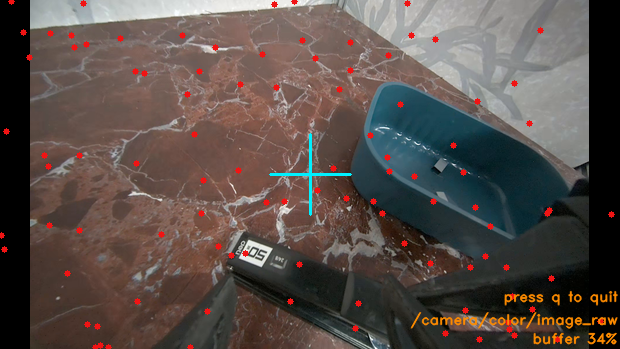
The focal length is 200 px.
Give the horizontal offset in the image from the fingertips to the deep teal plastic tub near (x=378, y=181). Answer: 6.8 centimeters to the right.
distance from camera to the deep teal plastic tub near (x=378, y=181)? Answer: ~18.5 centimeters.
